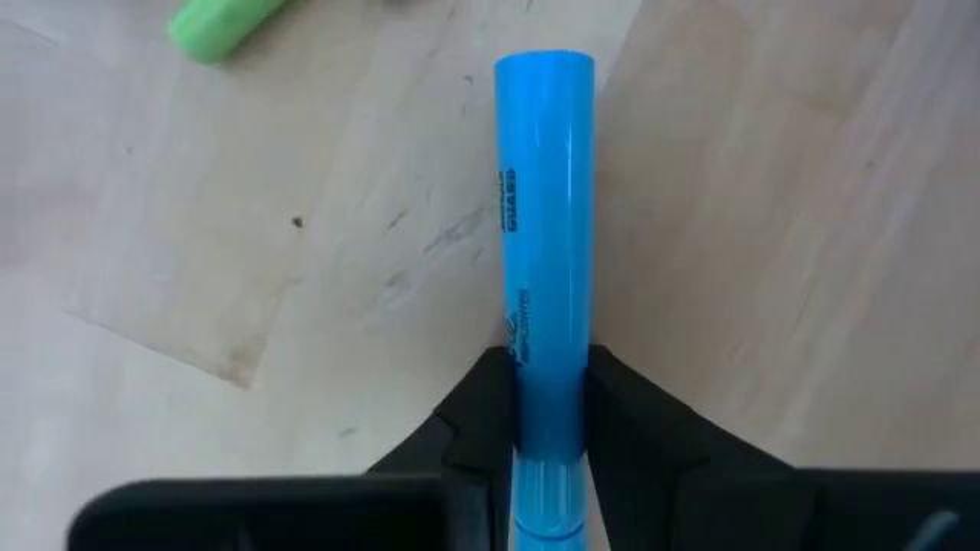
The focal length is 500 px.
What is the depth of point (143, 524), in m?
0.036
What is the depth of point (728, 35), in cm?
7.7
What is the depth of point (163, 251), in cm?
9.5
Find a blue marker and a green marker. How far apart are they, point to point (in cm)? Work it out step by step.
Blue marker: at (544, 230), depth ≈ 8.1 cm
Green marker: at (222, 23), depth ≈ 8.3 cm
Gap in the image plane ≈ 6.5 cm
Depth gap = 8.3 − 8.1 = 0.2 cm
Distance = √(gap in the image plane² + depth gap²) = √(6.5² + 0.2²) = 6.5 cm
